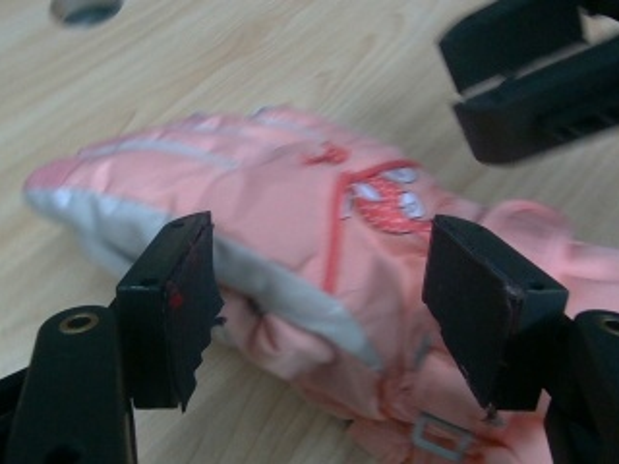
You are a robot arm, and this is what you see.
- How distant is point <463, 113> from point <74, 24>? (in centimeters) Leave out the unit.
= 27.7
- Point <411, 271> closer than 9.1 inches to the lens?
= yes
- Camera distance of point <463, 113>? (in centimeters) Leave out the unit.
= 11.7
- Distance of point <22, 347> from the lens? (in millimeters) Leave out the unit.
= 175
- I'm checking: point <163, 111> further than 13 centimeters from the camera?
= yes
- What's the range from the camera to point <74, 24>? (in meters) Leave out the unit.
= 0.273
